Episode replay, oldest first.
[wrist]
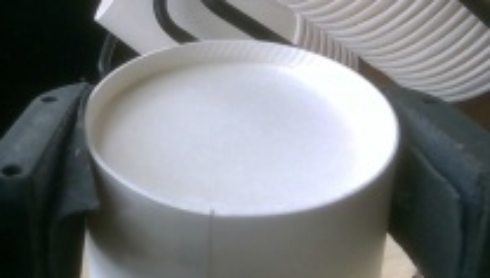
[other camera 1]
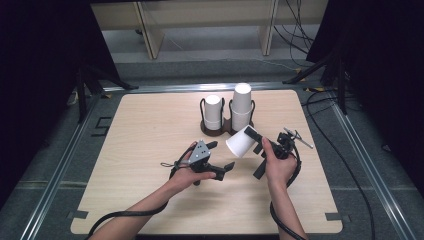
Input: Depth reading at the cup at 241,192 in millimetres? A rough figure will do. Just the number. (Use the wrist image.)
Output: 75
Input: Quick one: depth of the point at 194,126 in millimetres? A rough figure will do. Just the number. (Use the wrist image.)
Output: 88
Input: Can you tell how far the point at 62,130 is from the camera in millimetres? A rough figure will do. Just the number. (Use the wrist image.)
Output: 80
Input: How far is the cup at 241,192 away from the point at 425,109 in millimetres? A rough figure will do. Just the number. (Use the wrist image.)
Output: 38
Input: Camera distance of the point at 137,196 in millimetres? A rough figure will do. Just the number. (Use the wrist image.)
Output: 72
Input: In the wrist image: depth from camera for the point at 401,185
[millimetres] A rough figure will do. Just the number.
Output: 91
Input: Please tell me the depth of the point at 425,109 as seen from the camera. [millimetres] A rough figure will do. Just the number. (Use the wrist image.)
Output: 92
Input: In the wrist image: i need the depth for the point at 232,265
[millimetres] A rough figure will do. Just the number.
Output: 74
